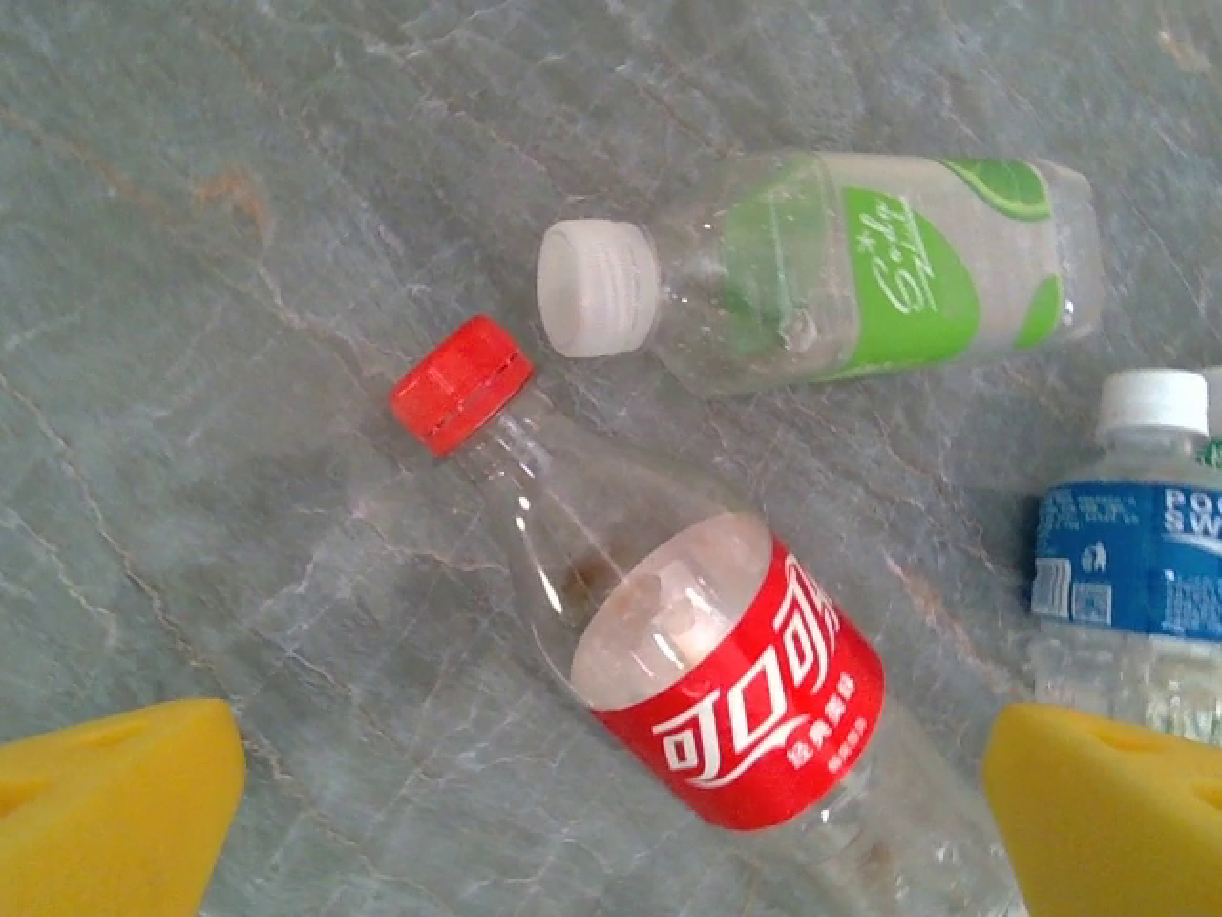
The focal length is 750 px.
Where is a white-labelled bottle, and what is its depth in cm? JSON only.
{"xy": [804, 266], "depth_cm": 17.4}
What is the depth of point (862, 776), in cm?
16.7
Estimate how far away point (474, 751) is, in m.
0.194
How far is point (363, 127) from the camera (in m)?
0.190
